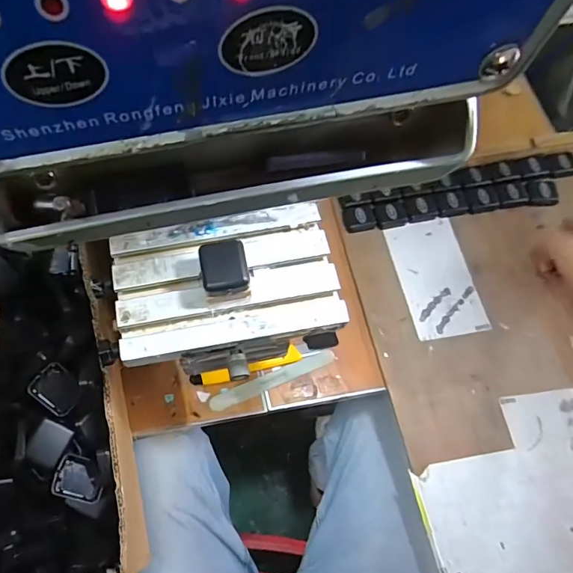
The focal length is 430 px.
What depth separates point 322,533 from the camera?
1.979ft

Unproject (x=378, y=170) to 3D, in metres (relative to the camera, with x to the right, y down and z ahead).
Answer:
(0.032, -0.041, 0.171)

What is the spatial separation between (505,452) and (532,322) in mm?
185

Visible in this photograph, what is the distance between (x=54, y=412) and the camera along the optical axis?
0.383 meters

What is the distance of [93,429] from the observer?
0.407 metres

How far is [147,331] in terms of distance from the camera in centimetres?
36.5

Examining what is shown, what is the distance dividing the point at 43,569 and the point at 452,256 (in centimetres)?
63.9

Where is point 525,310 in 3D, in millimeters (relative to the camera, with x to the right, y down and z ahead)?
(317, 38, 635)

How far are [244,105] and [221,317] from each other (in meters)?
0.264

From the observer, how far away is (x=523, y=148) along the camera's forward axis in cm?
71.6

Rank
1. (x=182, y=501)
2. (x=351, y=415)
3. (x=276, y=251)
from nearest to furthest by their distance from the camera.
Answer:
1. (x=276, y=251)
2. (x=182, y=501)
3. (x=351, y=415)

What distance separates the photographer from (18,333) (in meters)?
0.400

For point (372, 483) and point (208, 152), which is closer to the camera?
point (208, 152)

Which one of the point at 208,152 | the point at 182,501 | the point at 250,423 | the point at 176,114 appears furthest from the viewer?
the point at 250,423

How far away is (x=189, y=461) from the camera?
553mm

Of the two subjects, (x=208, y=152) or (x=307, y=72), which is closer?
(x=307, y=72)

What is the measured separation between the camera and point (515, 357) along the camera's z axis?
0.611 metres

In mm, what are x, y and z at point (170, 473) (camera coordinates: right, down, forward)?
(-151, 244, 524)

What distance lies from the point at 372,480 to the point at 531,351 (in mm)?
274

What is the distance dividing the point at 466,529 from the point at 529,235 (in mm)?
422

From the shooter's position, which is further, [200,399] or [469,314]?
[469,314]

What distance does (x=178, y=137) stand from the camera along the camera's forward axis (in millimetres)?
127

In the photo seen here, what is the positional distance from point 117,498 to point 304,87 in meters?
0.376
